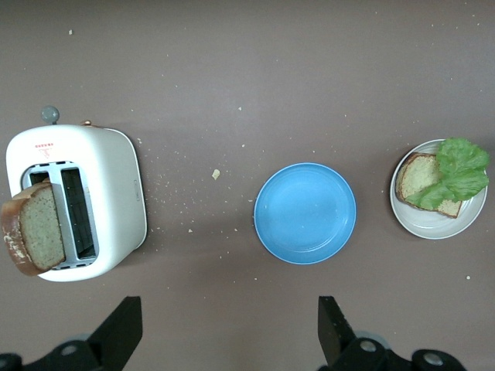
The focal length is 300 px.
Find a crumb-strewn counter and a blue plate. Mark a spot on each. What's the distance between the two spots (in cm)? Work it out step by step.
Crumb-strewn counter: pixel (232, 85), depth ~ 56.4 cm
Blue plate: pixel (305, 212), depth ~ 59.6 cm
Difference across the image ~ 28.2 cm
Depth difference = 59.6 - 56.4 = 3.2 cm
Straight-line distance = sqrt(difference across the image**2 + depth difference**2) = sqrt(28.2**2 + 3.2**2) = 28.4 cm
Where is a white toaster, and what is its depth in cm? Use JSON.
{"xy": [93, 194], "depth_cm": 41.3}
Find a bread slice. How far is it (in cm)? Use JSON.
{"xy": [35, 236], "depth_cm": 36.4}
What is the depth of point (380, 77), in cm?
58.0
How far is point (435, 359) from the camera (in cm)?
9.2
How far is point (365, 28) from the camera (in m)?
0.567
